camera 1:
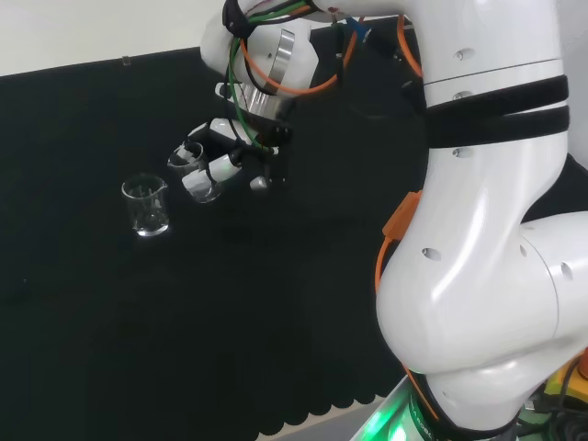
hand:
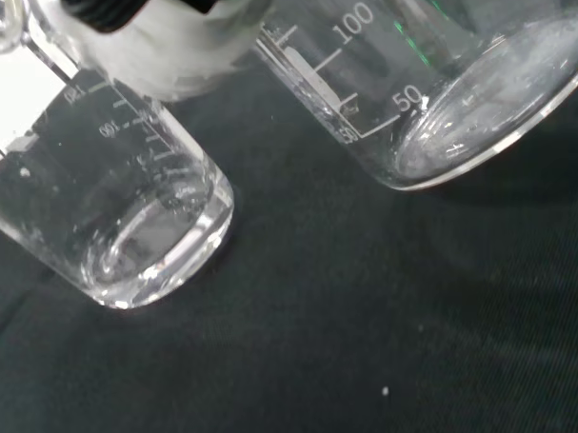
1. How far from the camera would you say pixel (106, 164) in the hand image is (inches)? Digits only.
7.0
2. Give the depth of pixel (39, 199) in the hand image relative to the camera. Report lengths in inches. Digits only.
6.7
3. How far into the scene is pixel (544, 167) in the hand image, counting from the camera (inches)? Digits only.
5.6
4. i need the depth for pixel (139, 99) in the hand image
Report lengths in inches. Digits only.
7.1
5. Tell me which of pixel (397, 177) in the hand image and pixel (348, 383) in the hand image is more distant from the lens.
pixel (397, 177) in the hand image
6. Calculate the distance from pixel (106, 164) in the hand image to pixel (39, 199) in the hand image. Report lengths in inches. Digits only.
0.8
